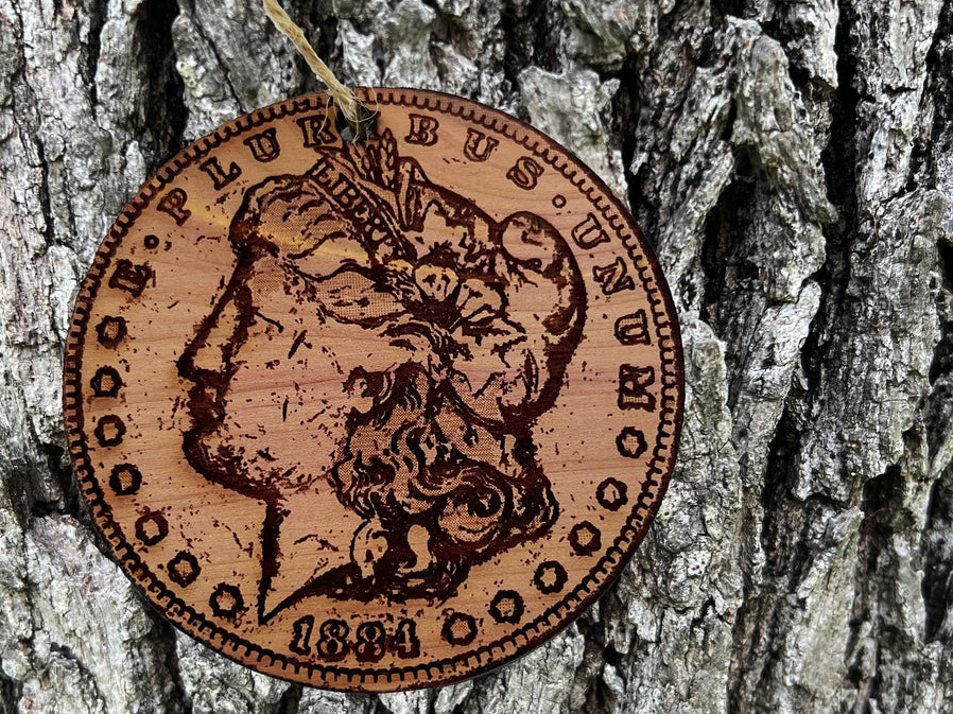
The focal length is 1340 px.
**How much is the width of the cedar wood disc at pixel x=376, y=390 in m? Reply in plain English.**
Somewhere near 0.088 m.

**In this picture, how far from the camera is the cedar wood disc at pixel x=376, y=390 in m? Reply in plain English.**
About 0.190 m from the camera.

